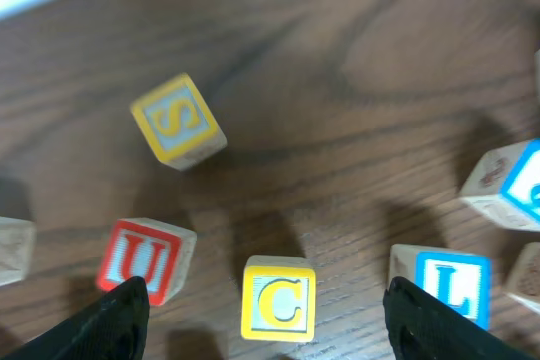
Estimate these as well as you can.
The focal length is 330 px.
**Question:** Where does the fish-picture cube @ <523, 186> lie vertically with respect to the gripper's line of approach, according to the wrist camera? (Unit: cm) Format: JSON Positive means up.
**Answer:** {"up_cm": 1.0}

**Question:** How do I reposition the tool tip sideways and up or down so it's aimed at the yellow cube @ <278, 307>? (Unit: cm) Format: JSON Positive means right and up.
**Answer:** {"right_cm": 0.7, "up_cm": -3.2}

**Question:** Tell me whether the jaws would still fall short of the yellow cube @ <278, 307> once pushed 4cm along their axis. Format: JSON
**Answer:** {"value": false}

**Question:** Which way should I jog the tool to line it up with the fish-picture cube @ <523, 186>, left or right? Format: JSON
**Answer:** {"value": "right"}

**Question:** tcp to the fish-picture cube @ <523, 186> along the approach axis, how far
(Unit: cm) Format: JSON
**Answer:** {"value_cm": 5.1}

